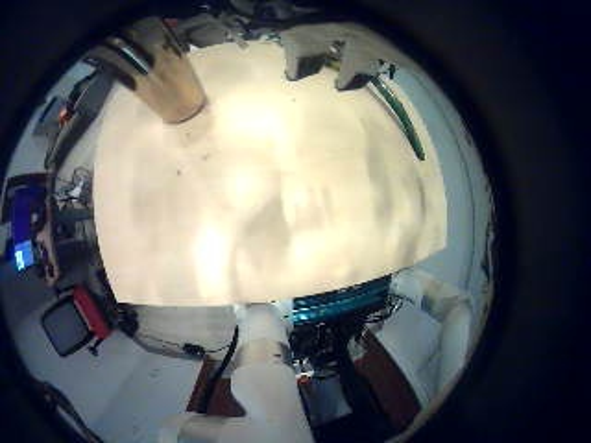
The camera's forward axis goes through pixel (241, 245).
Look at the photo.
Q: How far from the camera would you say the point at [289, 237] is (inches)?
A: About 9.3 inches
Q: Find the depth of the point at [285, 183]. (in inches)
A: About 8.7 inches
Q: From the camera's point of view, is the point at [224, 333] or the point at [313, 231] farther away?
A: The point at [224, 333]
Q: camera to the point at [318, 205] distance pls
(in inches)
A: About 8.8 inches
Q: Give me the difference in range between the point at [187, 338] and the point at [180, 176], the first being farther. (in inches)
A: About 36.5 inches
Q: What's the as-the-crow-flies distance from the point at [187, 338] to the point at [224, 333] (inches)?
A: About 16.3 inches
